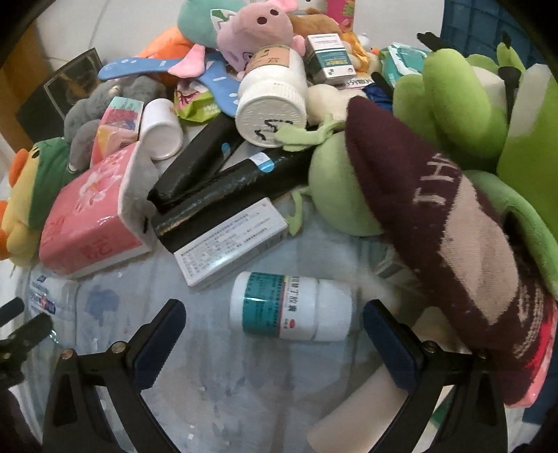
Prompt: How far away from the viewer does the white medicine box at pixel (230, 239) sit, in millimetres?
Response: 129 mm.

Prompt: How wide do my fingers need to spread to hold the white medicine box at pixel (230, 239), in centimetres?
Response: 2.9 cm.

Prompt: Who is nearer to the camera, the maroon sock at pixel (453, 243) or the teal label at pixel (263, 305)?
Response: The maroon sock.

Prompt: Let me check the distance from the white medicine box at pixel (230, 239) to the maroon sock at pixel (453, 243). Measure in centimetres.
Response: 11.4 cm.

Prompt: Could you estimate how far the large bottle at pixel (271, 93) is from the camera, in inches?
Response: 4.1 in.

